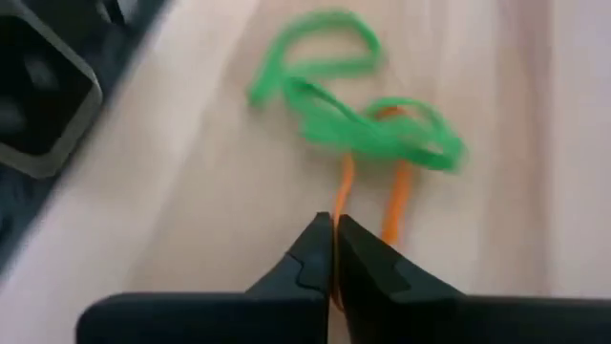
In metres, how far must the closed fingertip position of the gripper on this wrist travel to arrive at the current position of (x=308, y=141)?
0.031

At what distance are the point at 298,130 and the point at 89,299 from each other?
0.281 feet

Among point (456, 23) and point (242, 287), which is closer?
point (242, 287)

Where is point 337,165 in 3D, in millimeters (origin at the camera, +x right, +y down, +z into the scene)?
(11, -3, 107)

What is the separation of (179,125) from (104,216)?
4.0cm

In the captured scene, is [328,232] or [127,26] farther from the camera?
[127,26]

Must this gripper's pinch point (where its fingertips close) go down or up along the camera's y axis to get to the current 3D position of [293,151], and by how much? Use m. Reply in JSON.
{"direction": "up", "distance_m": 0.026}

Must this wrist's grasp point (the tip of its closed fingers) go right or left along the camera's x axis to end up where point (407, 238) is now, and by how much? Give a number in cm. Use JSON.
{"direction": "right", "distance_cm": 2.2}

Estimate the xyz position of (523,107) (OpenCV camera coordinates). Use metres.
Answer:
(0.081, -0.024, 0.114)

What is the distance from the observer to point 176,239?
10.0 centimetres

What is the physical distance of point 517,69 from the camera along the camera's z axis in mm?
119

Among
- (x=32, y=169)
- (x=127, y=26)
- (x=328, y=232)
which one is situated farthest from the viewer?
(x=127, y=26)

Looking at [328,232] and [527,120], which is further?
[527,120]

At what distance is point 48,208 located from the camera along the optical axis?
10.4 cm

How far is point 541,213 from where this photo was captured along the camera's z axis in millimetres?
101

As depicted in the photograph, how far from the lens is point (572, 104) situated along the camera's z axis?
0.373ft

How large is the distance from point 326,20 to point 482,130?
0.247 feet

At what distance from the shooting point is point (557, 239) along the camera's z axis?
0.321ft

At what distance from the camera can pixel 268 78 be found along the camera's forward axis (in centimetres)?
11.8

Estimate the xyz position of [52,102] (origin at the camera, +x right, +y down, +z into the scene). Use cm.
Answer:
(-9.2, -2.6, 11.2)

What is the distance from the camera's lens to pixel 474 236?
0.099m

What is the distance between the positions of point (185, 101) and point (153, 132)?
16 millimetres

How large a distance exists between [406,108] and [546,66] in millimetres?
60

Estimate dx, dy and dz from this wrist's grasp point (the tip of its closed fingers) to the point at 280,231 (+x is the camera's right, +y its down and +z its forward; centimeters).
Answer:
(-1.9, 0.0, -0.9)

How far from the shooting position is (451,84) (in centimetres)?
11.7

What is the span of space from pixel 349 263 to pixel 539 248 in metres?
0.064

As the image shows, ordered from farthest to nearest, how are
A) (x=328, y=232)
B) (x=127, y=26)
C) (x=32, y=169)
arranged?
1. (x=127, y=26)
2. (x=32, y=169)
3. (x=328, y=232)
